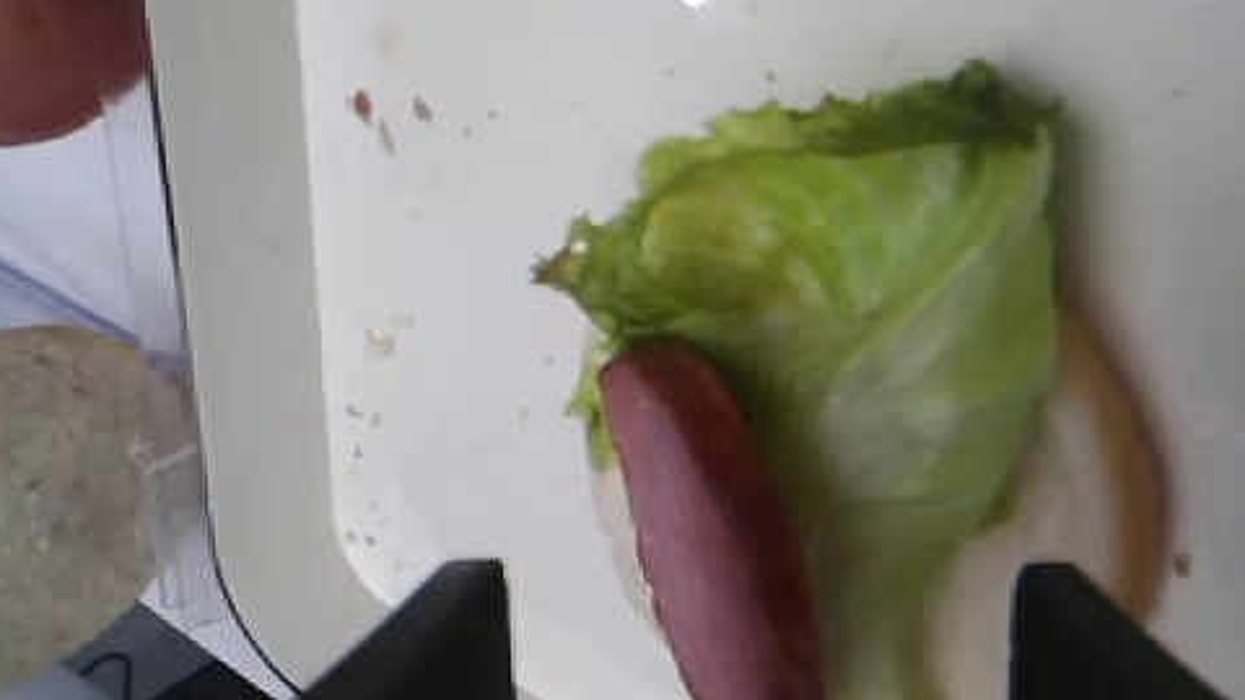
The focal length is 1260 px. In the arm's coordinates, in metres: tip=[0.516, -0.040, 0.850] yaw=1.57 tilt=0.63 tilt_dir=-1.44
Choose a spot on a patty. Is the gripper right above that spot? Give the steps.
Patty: at (717, 543)
Spot straight below the gripper: (963, 467)
Offset right in the picture ≈ -0.025 m
Offset up in the picture ≈ -0.013 m
Picture right, in the arm's axes = (cos(yaw), sin(yaw)) = (cos(1.57), sin(1.57)) = (0.001, 1.000)
Picture up, in the arm's axes = (-sin(yaw), cos(yaw)) = (-1.000, 0.001)
Move = offset right × picture right + offset up × picture up = -0.025 × (0.001, 1.000) + (-0.013) × (-1.000, 0.001) = (0.013, -0.025) m
Goal = tip + move = (0.516, -0.040) + (0.013, -0.025) = (0.529, -0.065) m
Length of the move = √(0.013² + (-0.025)²) = 0.028 m
Lined up (within 0.02 m)? 0.028 ≥ 0.02, so no
